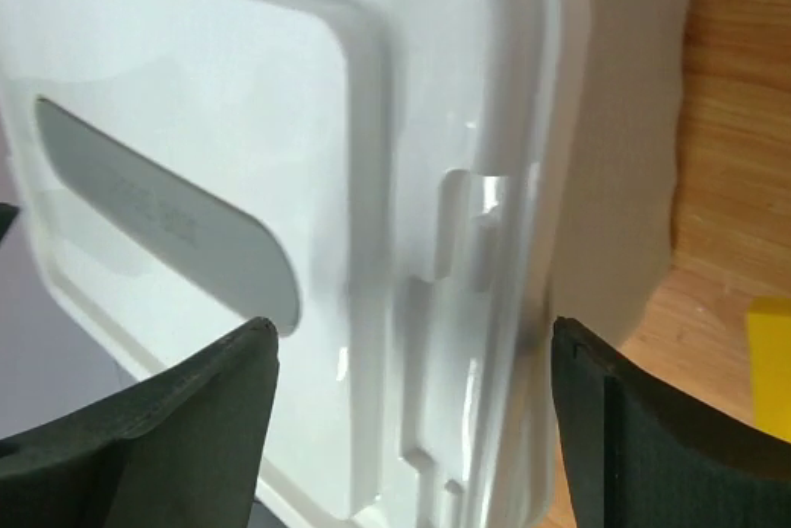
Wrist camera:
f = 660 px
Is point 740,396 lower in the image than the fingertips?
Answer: Yes.
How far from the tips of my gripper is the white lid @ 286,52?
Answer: Estimated at 0.067 metres.
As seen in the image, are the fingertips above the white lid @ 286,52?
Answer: No.
